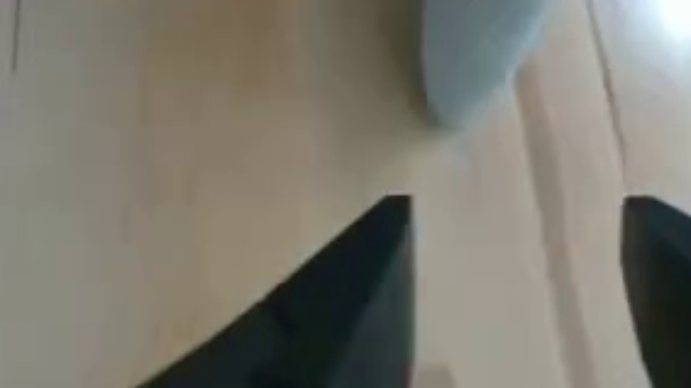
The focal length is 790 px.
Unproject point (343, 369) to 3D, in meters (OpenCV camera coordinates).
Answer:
(0.000, 0.013, 0.063)

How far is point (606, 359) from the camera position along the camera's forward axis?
0.278 metres

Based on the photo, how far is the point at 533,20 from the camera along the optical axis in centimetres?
25.8

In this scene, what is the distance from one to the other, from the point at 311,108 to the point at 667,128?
0.520ft

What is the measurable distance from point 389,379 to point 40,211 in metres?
0.164

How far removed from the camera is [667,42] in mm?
332

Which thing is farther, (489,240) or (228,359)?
(489,240)

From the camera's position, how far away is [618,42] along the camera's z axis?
32.0cm

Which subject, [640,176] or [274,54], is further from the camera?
[640,176]

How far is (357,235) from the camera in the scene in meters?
0.091

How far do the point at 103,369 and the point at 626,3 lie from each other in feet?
0.815

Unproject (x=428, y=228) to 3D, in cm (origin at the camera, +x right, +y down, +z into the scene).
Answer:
(2.8, 1.1, 26.5)

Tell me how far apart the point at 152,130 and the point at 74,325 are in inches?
2.24

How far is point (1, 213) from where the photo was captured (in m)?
0.220

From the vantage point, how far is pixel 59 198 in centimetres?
22.6

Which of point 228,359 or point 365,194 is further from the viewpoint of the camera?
point 365,194

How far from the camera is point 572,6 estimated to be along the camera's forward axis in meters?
0.316

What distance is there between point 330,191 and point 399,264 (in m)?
0.171

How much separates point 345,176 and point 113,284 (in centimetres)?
7.5

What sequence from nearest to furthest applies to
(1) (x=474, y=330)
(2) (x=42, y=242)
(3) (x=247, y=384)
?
(3) (x=247, y=384) → (2) (x=42, y=242) → (1) (x=474, y=330)

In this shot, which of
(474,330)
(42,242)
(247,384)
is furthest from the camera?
(474,330)

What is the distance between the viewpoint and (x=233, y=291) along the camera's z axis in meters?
0.236

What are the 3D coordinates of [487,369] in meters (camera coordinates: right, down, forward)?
(0.047, 0.057, 0.260)
